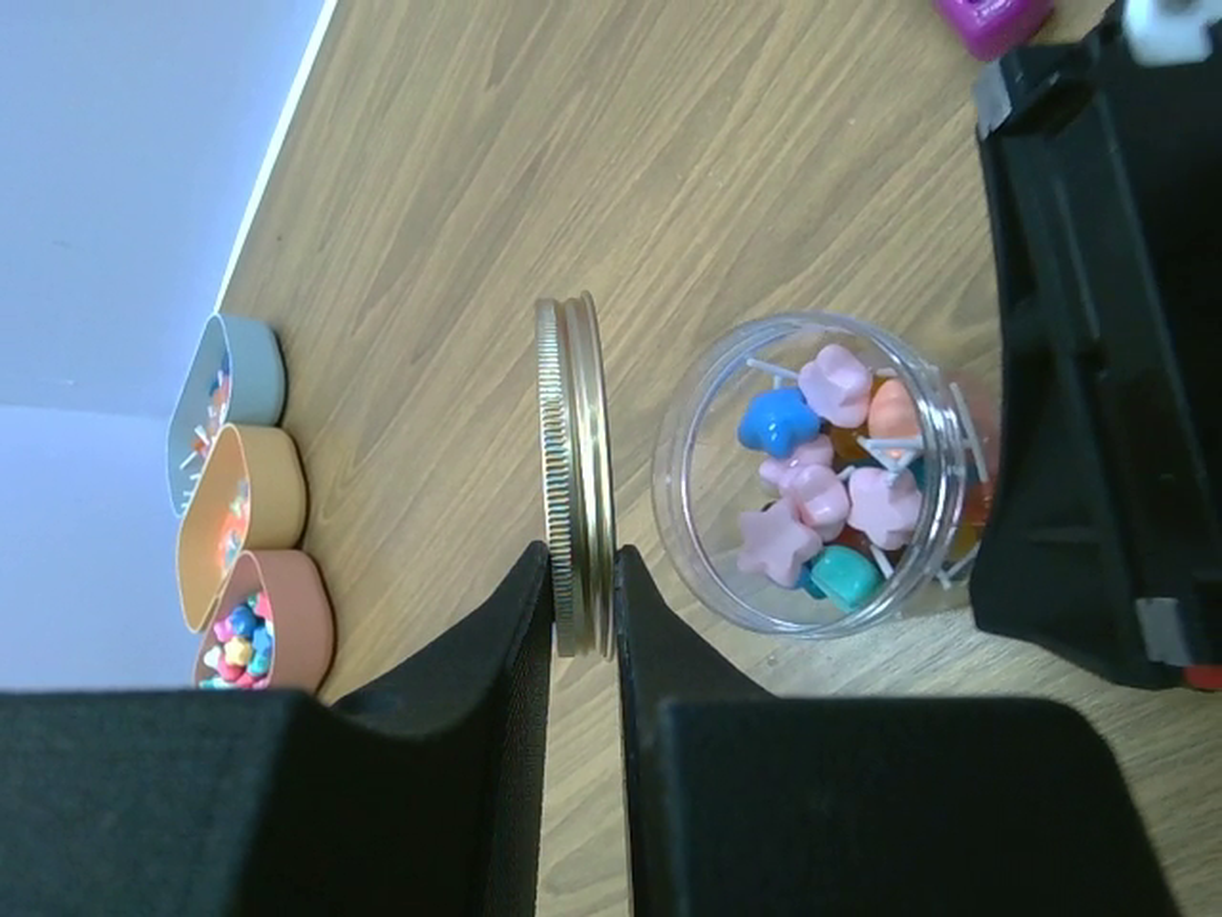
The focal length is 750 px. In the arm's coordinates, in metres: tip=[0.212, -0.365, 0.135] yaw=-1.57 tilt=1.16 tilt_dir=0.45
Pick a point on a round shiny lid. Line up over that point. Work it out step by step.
Round shiny lid: pixel (575, 440)
Going straight down, the gripper lands at: (752, 556)
Offset right in the image ≈ 0.012 m, after correcting for the viewing angle (in raw pixels, the point is left of the landing spot)
Offset up in the image ≈ 0.022 m
Image right, in the arm's axes = (cos(yaw), sin(yaw)) = (cos(-1.57), sin(-1.57)) = (0.001, -1.000)
Image up, in the arm's axes = (-sin(yaw), cos(yaw)) = (1.000, 0.001)
Move = offset right * image right + offset up * image up = 0.012 * (0.001, -1.000) + 0.022 * (1.000, 0.001) = (0.022, -0.012) m
New position = tip + move = (0.212, -0.365) + (0.022, -0.012) = (0.234, -0.377) m
Length of the move = sqrt(0.022^2 + (-0.012)^2) = 0.025 m
Already lined up (within 0.02 m)? 0.025 >= 0.02, so no
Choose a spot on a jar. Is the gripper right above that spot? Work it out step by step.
Jar: pixel (707, 478)
Going straight down, the gripper lands at: (752, 556)
Offset right in the image ≈ -0.063 m
Offset up in the image ≈ 0.027 m
Image right, in the arm's axes = (cos(yaw), sin(yaw)) = (cos(-1.57), sin(-1.57)) = (0.001, -1.000)
Image up, in the arm's axes = (-sin(yaw), cos(yaw)) = (1.000, 0.001)
Move = offset right * image right + offset up * image up = -0.063 * (0.001, -1.000) + 0.027 * (1.000, 0.001) = (0.027, 0.063) m
New position = tip + move = (0.212, -0.365) + (0.027, 0.063) = (0.239, -0.302) m
Length of the move = sqrt(0.027^2 + 0.063^2) = 0.069 m
Lined up (within 0.02 m)? 0.069 >= 0.02, so no
